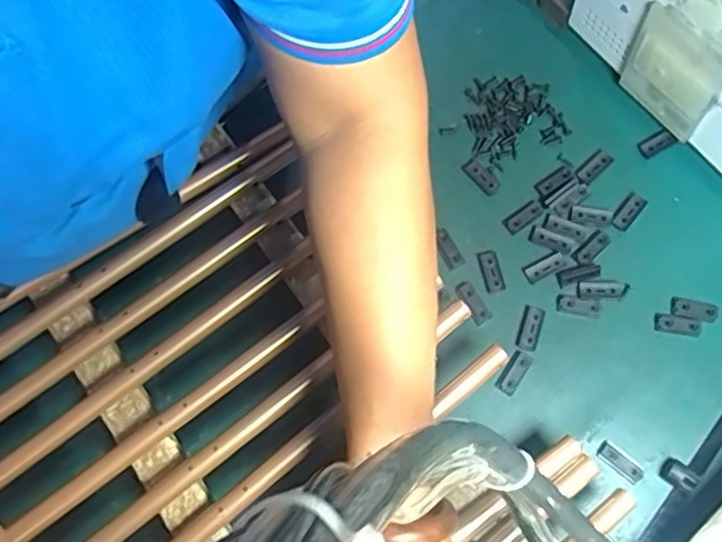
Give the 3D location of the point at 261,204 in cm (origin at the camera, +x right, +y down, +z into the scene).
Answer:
(-8.0, -5.5, 55.3)

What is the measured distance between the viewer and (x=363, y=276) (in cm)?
36.6

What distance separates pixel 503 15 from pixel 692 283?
12.62 inches

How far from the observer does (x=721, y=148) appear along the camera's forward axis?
1.779ft

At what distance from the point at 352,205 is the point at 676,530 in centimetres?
36.1

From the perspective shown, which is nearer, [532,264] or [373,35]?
[373,35]

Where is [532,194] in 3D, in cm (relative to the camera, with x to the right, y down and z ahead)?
(15.4, -6.9, 58.2)

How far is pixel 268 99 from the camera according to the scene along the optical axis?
22.30 inches

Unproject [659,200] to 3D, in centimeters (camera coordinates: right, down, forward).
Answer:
(26.7, -6.3, 56.9)

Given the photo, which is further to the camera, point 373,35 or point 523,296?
point 523,296

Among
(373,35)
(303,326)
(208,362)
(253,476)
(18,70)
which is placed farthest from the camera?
(208,362)

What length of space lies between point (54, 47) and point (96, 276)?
0.287m

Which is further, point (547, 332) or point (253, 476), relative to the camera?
point (547, 332)

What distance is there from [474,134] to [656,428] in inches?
11.72

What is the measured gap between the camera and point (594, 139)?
59.7cm

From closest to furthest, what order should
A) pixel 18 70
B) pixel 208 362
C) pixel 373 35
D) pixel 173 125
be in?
pixel 18 70, pixel 373 35, pixel 173 125, pixel 208 362

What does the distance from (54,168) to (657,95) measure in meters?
0.482

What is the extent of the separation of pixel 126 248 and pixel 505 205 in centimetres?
31.5

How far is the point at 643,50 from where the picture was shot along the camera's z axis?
0.534 meters

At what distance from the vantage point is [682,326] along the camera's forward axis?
536 mm

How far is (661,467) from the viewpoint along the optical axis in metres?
0.505

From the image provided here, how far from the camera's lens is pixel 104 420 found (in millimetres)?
511

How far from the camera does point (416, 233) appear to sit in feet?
1.230
